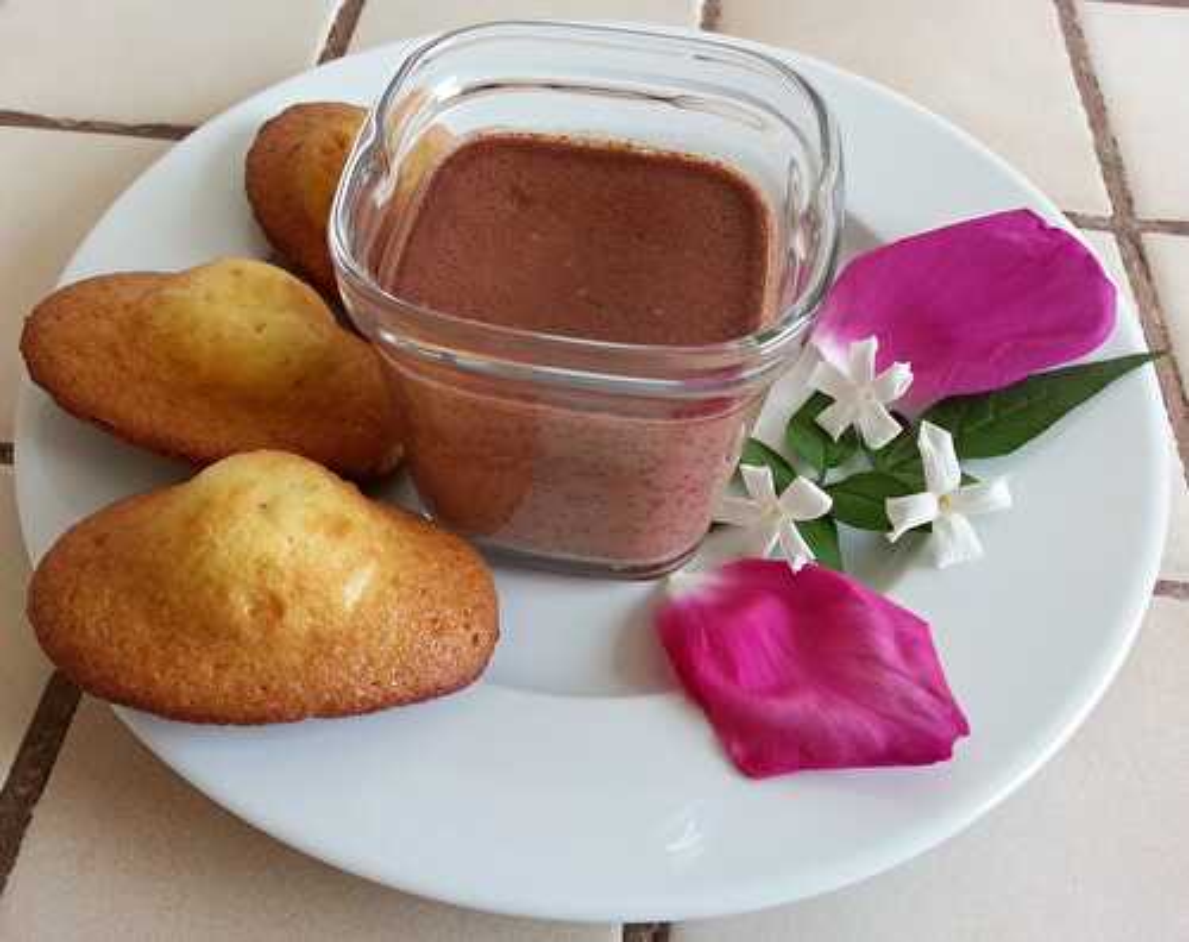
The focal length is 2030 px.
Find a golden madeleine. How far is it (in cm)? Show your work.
Position in the image: (262, 600)
Edge pixels: (29, 591), (495, 605)
Span in the image = sqrt((495 - 29)**2 + (605 - 591)**2) = 466 px
Actual span ~ 7.3 cm
Depth = focal length * actual span / span in the image = 2030 * 7.3 / 466 = 31.8 cm
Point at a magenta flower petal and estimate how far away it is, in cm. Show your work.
Position in the image: (809, 672)
Edge pixels: (659, 612), (969, 731)
Span in the image = sqrt((969 - 659)**2 + (731 - 612)**2) = 332 px
Actual span ~ 5.4 cm
Depth = focal length * actual span / span in the image = 2030 * 5.4 / 332 = 33.0 cm
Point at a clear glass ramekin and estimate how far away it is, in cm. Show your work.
Position in the image: (564, 393)
Edge pixels: (550, 564), (621, 32)
Span in the image = sqrt((621 - 550)**2 + (564 - 32)**2) = 537 px
Actual span ~ 9.5 cm
Depth = focal length * actual span / span in the image = 2030 * 9.5 / 537 = 35.9 cm
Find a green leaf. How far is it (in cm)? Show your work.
Position in the image: (1023, 407)
Edge pixels: (888, 457), (1159, 355)
Span in the image = sqrt((1159 - 888)**2 + (457 - 355)**2) = 290 px
Actual span ~ 5.3 cm
Depth = focal length * actual span / span in the image = 2030 * 5.3 / 290 = 37.1 cm
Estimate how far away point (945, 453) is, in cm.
35.5
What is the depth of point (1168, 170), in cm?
45.7
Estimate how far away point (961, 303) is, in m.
0.384
